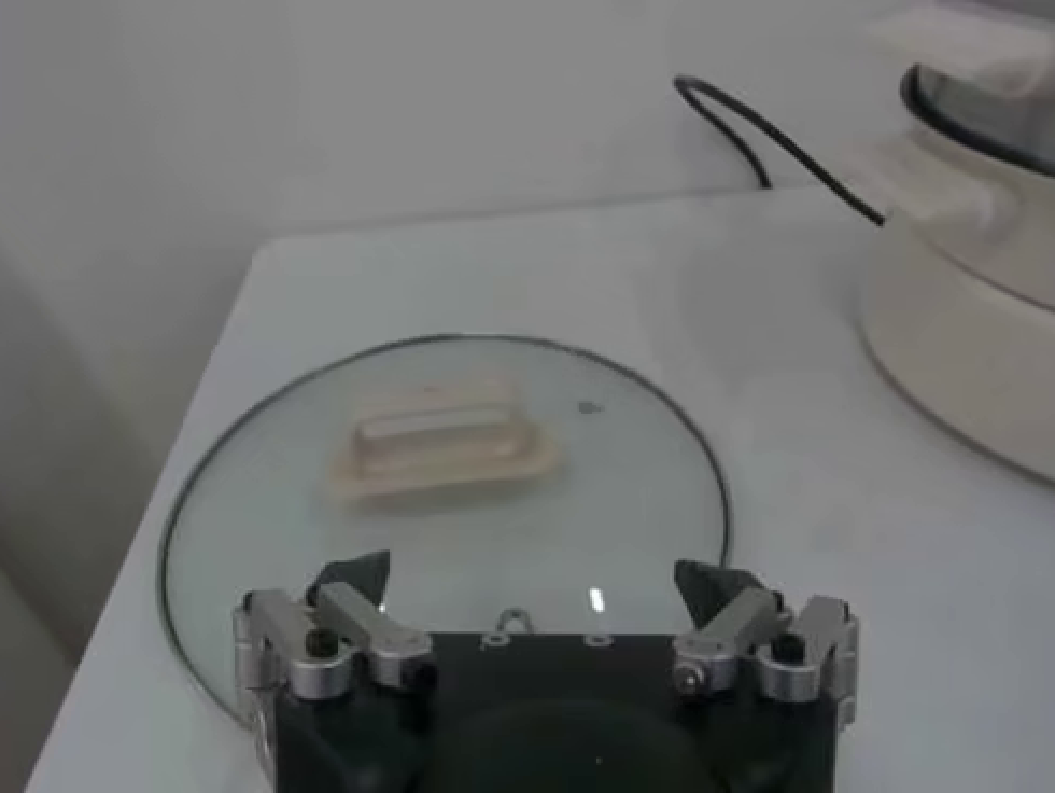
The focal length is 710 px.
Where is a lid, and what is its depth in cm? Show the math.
Pixel: (489, 455)
Endpoints: (161, 547), (714, 458)
Size in pixels = sqrt((714 - 161)^2 + (547 - 458)^2) = 560 px
Real size: about 28.2 cm
Depth = focal length * real size / size in pixels = 710 * 28.2 / 560 = 35.8 cm
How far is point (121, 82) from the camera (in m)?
0.524
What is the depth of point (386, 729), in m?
0.134
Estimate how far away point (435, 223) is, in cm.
61.8
